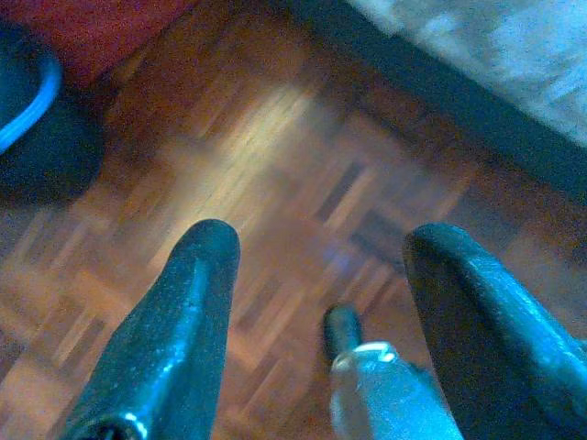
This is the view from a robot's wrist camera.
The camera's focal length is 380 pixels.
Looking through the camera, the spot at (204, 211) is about 26.7 inches away.
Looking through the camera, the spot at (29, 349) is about 27.4 inches away.
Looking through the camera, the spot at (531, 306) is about 2.5 inches away.
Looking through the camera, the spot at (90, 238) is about 27.2 inches away.
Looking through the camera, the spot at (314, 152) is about 26.5 inches away.
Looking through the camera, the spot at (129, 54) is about 26.3 inches away.
